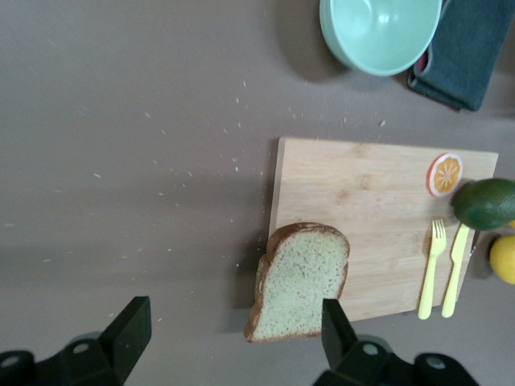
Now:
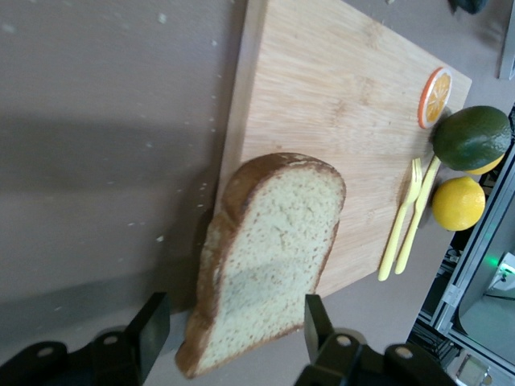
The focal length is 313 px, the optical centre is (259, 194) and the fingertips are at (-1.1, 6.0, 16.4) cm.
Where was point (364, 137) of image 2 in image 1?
[370, 209]
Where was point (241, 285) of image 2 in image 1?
[276, 293]
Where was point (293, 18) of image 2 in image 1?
[299, 157]
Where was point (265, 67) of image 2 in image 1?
[286, 182]
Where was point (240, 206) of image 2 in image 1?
[272, 251]
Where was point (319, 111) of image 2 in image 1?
[326, 198]
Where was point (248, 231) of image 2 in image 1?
[277, 264]
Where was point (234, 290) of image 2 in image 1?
[272, 296]
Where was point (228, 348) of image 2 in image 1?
[271, 331]
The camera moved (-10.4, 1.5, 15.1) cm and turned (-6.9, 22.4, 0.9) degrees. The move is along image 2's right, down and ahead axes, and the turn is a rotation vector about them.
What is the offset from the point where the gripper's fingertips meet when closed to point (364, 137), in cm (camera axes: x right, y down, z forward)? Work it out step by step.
Match in image 1: (370, 209)
Lens distortion: small
Corrected for the turn = (370, 209) rotated by (6.9, -22.4, -0.9) degrees = (243, 170)
Shift in x = 243 - 364 = -121 px
Pixels from centre = 243 - 259 = -16 px
Depth = (focal length · move right - pixels from centre · move ahead) / shift = (313 · (-10.4) - (-16) · 15.1) / (-121) = (-3255.2 - (-241.6)) / (-121) = -3013.6 / (-121) = 24.9 cm
Right of the camera = (x - centre x) · depth / focal length = (364 - 259) · 24.9 / 313 = 8.4 cm
Down from the camera = (y - centre y) · depth / focal length = (137 - 194) · 24.9 / 313 = -4.5 cm
Offset = (right, down, depth) - fingertips = (8.4, -4.5, 24.9) - (-1.1, 6.0, 16.4) = (9.5, -10.5, 8.5) cm
Between the fingers? no
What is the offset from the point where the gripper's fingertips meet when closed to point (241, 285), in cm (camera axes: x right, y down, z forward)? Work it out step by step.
Match in image 1: (276, 293)
Lens distortion: small
Corrected for the turn = (276, 293) rotated by (6.9, -22.4, -0.9) degrees = (152, 257)
Shift in x = 152 - 241 = -89 px
Pixels from centre = 152 - 259 = -107 px
Depth = (focal length · move right - pixels from centre · move ahead) / shift = (313 · (-10.4) - (-107) · 15.1) / (-89) = (-3255.2 - (-1615.7)) / (-89) = -1639.5 / (-89) = 18.4 cm
Right of the camera = (x - centre x) · depth / focal length = (241 - 259) · 18.4 / 313 = -1.1 cm
Down from the camera = (y - centre y) · depth / focal length = (285 - 194) · 18.4 / 313 = 5.3 cm
Offset = (right, down, depth) - fingertips = (-1.1, 5.3, 18.4) - (-1.1, 6.0, 16.4) = (0.0, -0.7, 2.0) cm
Between the fingers? no
